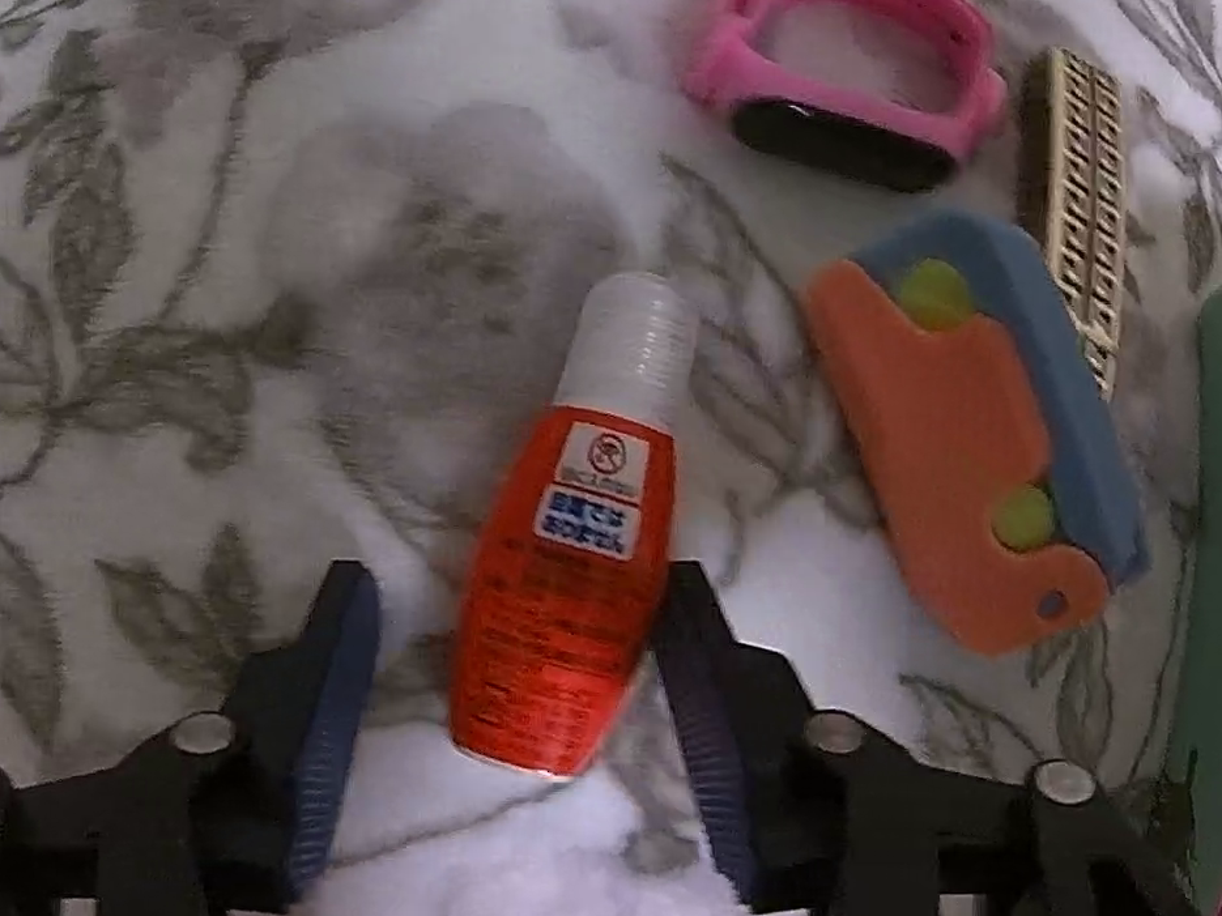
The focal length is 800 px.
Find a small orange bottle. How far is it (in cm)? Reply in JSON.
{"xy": [565, 586], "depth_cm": 10.5}
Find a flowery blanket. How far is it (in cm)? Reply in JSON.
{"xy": [64, 173], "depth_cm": 13.7}
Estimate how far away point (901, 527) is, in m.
0.12
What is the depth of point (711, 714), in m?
0.09
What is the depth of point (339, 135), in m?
0.14
